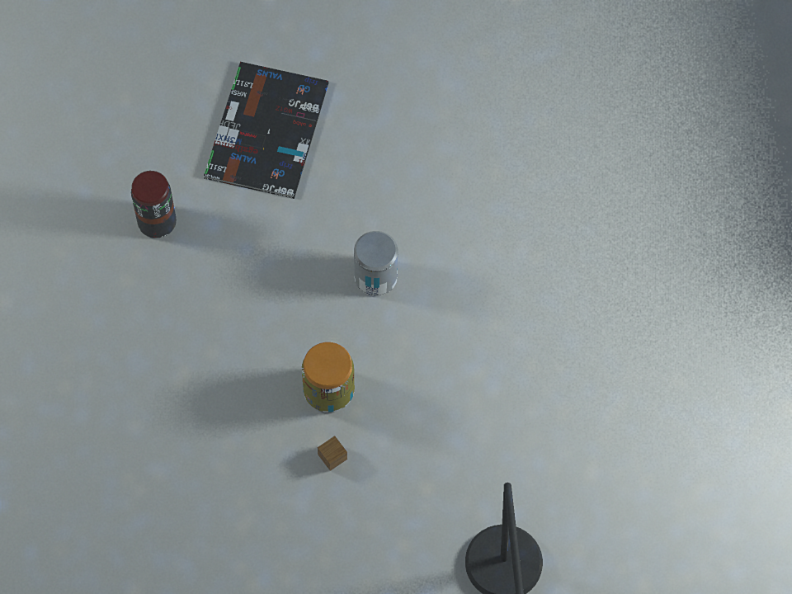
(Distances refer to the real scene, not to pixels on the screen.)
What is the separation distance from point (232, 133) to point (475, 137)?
0.43 meters

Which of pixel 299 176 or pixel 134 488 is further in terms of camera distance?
pixel 299 176

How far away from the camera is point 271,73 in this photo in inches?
151.66

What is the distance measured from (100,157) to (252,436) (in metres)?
0.59

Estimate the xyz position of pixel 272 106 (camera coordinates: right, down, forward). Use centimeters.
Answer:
(-22.0, -34.0, 382.4)

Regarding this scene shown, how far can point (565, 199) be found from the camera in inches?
148.19

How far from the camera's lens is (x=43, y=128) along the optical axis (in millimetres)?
3814

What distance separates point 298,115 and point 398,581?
0.87 meters

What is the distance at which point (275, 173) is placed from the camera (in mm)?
3768

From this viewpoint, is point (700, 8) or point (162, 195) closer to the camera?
point (162, 195)

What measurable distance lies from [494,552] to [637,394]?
0.38 metres

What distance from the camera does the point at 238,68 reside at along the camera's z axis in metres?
3.86

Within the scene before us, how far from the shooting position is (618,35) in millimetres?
3904

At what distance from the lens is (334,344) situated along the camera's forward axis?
352.2 centimetres

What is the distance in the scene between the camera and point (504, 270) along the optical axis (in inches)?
145.88

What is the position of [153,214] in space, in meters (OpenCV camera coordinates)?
(-0.411, -0.140, 3.635)

